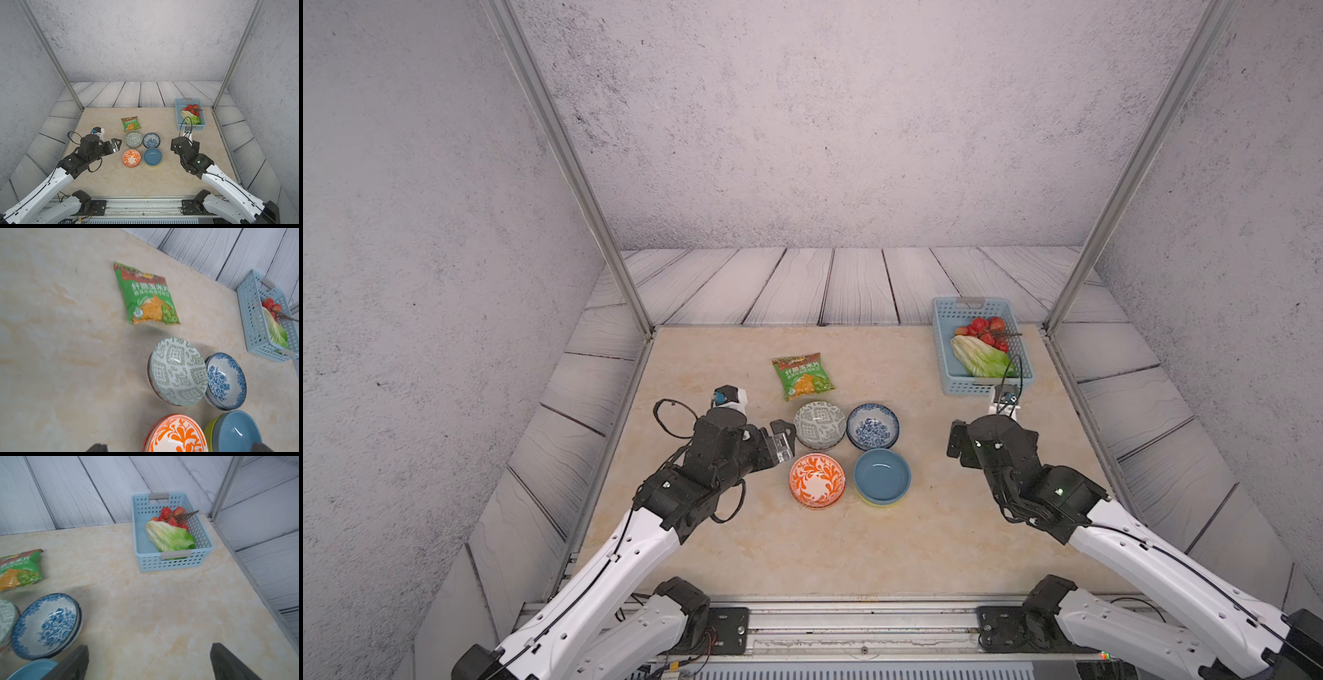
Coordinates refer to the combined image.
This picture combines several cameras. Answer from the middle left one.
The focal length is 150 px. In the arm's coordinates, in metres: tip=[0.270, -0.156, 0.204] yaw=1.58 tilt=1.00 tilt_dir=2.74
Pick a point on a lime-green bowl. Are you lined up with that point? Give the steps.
Lime-green bowl: pixel (209, 437)
Spot straight below the gripper: (110, 436)
Gap right in the picture ≈ 0.164 m
Gap up in the picture ≈ -0.003 m
Picture right, in the arm's axes = (cos(yaw), sin(yaw)) = (cos(1.58), sin(1.58)) = (-0.009, 1.000)
Picture up, in the arm's axes = (-sin(yaw), cos(yaw)) = (-1.000, -0.009)
Move = gap right × picture right + gap up × picture up = 0.164 × (-0.009, 1.000) + (-0.003) × (-1.000, -0.009) = (0.002, 0.164) m
Target = tip + move = (0.270, -0.156) + (0.002, 0.164) = (0.272, 0.008) m
Distance to move = √(0.002² + 0.164²) = 0.164 m
Lined up (within 0.02 m)? 0.164 ≥ 0.02, so no
